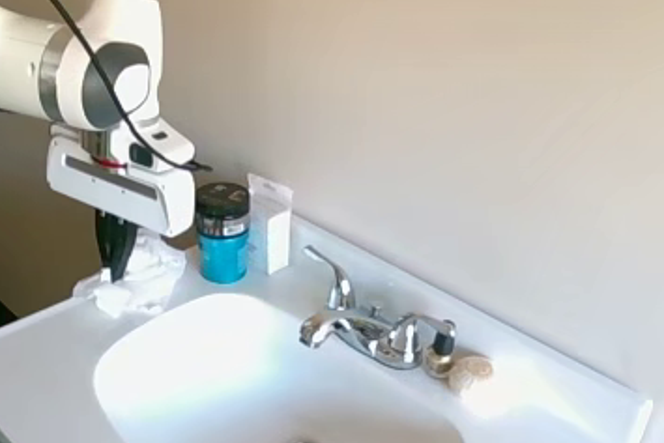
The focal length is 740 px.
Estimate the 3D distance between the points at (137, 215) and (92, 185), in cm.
7.1
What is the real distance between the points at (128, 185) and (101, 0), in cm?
20.4
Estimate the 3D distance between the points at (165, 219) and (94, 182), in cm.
10.8
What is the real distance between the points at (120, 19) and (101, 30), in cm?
3.2
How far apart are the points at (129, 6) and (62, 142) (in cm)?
20.4
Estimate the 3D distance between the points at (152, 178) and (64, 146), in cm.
14.0
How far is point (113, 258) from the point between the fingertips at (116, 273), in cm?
3.0
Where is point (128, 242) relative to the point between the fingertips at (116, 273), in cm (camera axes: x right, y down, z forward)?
2.1, -3.8, -3.4
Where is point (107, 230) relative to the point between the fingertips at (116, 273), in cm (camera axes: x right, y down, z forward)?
-0.3, -5.1, -3.8
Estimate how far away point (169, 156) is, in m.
0.798
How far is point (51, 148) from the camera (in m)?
0.884
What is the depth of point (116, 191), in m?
0.855
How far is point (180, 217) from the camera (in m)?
0.833
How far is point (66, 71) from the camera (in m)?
0.680
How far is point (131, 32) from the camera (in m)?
0.737
